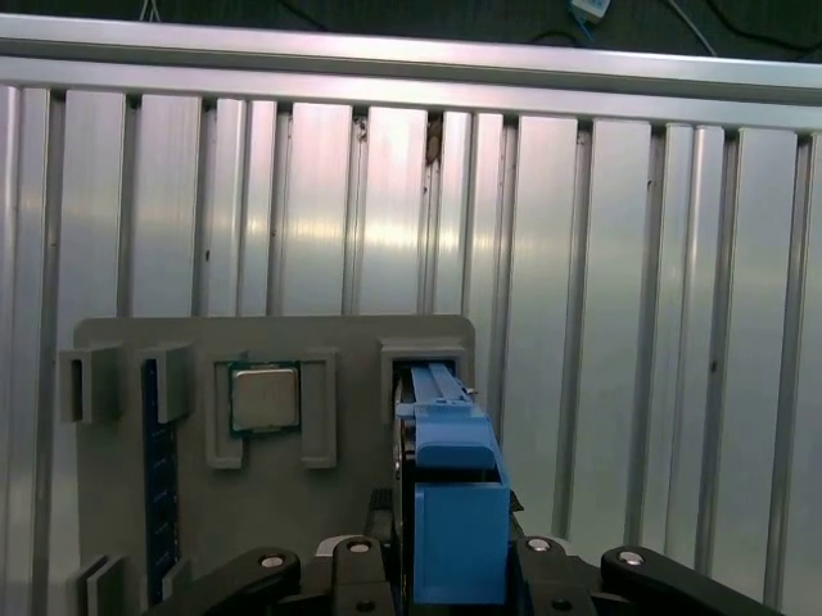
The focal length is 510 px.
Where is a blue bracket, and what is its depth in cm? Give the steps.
Pixel: (460, 516)
Opposite edges: (415, 488), (507, 480)
Span in the image = √((507 − 415)² + (488 − 480)²) = 92 px
Actual span ≈ 2.1 cm
Depth = focal length × actual span ÷ span in the image = 510 × 2.1 ÷ 92 = 11.6 cm
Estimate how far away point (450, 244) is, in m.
0.27
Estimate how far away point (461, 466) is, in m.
0.12
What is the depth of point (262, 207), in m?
0.27
